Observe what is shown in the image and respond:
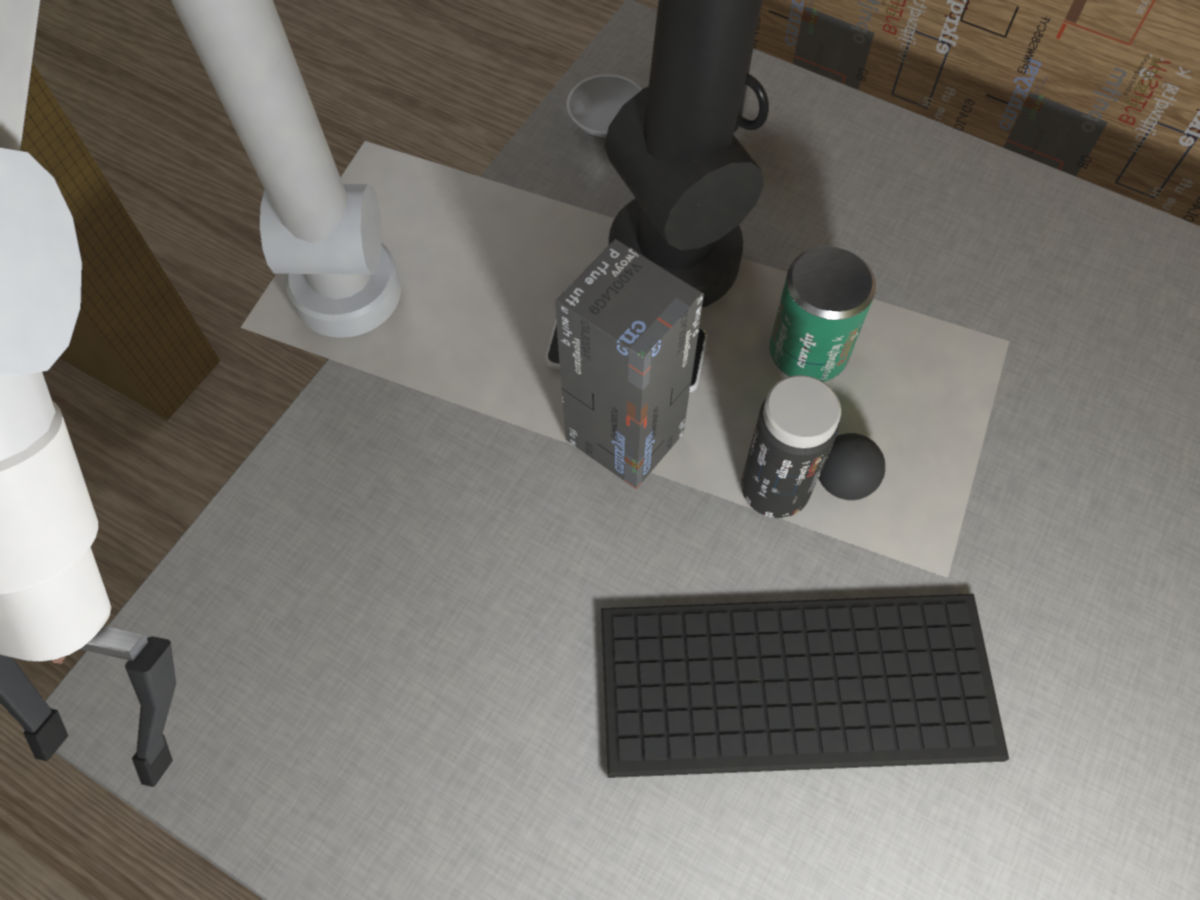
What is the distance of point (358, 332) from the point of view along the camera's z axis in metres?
0.95

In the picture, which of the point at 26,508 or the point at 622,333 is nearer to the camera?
the point at 26,508

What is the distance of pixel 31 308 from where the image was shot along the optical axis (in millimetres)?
361

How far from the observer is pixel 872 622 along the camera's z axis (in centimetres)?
81.2

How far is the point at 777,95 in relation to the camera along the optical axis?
1.09m

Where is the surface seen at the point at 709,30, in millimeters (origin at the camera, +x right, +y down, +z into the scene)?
(76, -292, 714)

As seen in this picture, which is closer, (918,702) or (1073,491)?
(918,702)

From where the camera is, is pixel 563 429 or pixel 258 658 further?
pixel 563 429

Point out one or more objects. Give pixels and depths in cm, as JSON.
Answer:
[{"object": "box", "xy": [626, 360], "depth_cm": 71.5}, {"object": "bowl", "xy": [599, 101], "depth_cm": 108.5}]

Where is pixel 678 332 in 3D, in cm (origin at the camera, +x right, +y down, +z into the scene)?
(5.5, -8.3, 72.5)

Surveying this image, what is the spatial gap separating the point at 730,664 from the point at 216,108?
206.1cm

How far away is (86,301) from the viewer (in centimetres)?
164.7

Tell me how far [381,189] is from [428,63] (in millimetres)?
1524

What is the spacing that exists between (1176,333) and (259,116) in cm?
81.8

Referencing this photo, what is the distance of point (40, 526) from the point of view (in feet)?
1.32

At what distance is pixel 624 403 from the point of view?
76.9 centimetres

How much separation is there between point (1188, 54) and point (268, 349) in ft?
5.31

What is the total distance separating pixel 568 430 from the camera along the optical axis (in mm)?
885
